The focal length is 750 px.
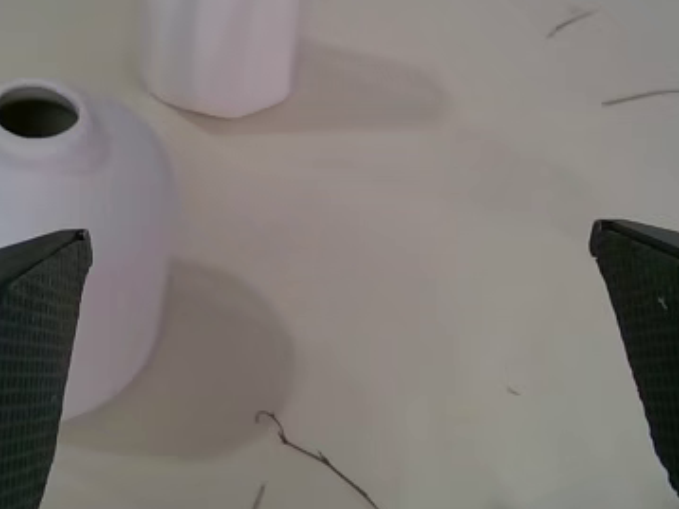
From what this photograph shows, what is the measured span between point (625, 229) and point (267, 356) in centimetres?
17.4

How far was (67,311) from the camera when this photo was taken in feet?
0.31

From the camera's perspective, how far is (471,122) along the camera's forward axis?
36.6 cm

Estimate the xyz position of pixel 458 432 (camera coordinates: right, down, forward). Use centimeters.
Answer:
(3.9, 5.9, 26.0)

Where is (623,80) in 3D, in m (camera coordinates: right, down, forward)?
(0.161, -0.099, 0.426)

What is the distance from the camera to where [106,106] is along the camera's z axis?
0.592 feet

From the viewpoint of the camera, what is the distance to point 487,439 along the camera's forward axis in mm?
262

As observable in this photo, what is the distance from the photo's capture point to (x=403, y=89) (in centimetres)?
36.7

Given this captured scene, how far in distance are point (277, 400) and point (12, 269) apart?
0.18 m

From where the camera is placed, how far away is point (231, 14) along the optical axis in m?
0.28

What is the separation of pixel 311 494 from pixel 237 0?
17.8cm

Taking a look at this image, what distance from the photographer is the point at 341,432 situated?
0.818 ft

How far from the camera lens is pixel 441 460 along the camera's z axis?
0.25m

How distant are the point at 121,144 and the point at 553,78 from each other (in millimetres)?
293

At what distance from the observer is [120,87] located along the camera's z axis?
0.32m

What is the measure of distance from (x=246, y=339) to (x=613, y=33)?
0.33 m

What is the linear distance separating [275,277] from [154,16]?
0.381ft

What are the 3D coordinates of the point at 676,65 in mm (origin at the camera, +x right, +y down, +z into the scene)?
(203, -115, 454)
